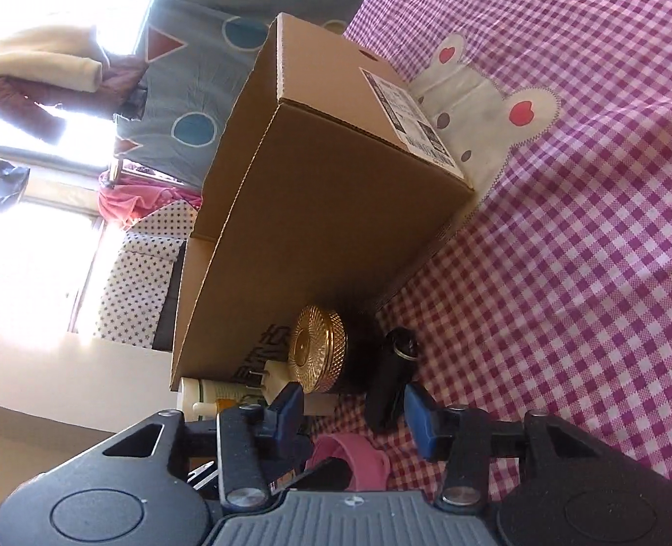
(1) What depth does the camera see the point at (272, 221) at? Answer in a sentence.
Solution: Its depth is about 17.3 centimetres.
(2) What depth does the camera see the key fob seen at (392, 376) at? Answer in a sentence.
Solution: Its depth is about 18.6 centimetres.
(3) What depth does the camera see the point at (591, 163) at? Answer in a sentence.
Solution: Its depth is about 11.6 centimetres.
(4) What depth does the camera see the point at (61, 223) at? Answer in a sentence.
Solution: Its depth is about 174.5 centimetres.
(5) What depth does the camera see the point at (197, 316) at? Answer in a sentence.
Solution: Its depth is about 22.4 centimetres.
